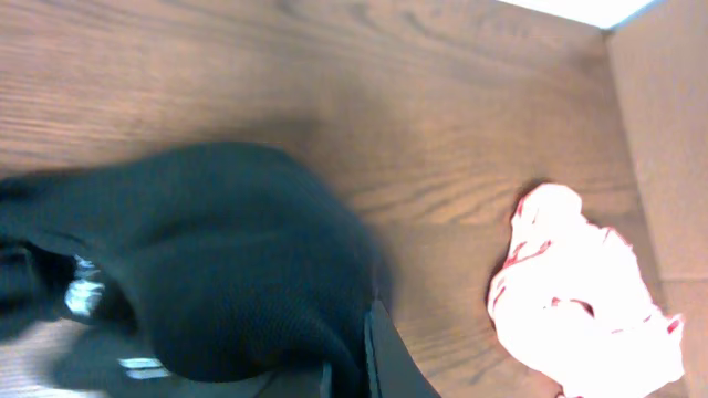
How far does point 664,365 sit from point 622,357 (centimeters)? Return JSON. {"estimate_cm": 6}
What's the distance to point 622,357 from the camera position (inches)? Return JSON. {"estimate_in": 17}
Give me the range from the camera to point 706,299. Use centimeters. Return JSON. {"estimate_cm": 48}
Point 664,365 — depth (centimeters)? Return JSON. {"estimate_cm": 44}
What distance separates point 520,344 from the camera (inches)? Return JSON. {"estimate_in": 15}
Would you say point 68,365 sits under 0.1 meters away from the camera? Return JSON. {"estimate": false}
